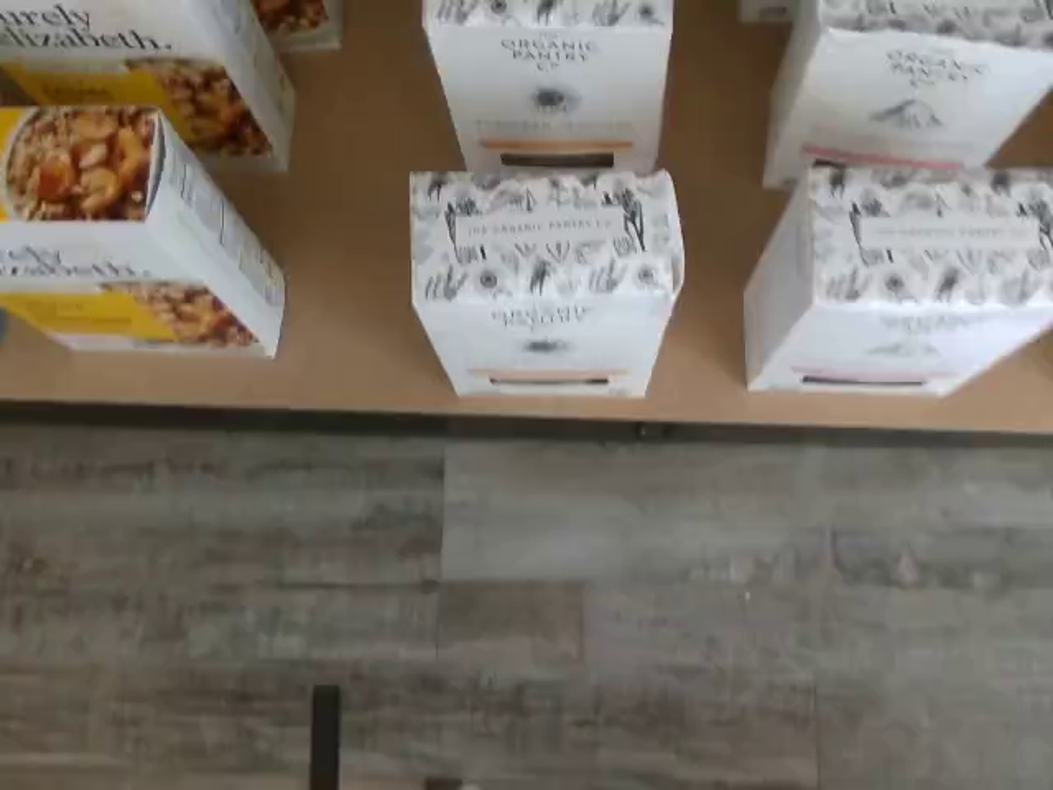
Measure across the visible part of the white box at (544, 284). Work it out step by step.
Actual size ≈ 12.2 cm
Edges: (413, 284), (681, 284)
Size in the image = 681 - 413 = 268 px
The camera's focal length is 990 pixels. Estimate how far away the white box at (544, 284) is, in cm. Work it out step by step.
Distance from the camera = focal length * actual size / size in the image = 990 * 12.2 / 268 = 45.1 cm
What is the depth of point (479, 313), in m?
0.463
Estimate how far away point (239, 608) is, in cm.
67.2
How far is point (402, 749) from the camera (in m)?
0.648
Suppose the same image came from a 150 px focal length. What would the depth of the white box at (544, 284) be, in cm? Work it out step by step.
Distance from the camera = focal length * actual size / size in the image = 150 * 12.2 / 268 = 6.8 cm
